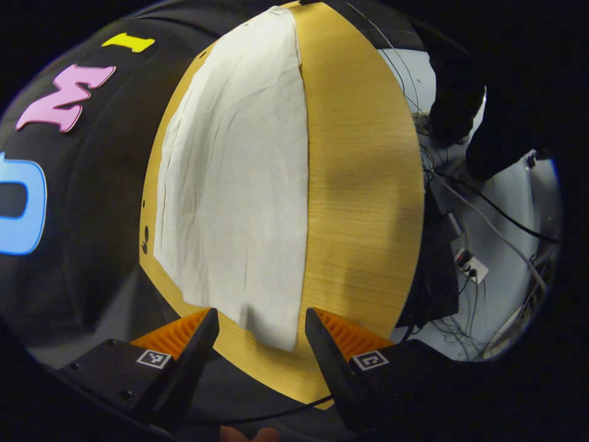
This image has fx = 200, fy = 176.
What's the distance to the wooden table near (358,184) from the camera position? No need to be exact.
Roughly 12 cm from the viewpoint.
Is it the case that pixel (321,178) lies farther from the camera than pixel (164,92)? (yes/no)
no
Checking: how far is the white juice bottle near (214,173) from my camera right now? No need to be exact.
No white juice bottle in view, so I can't say.
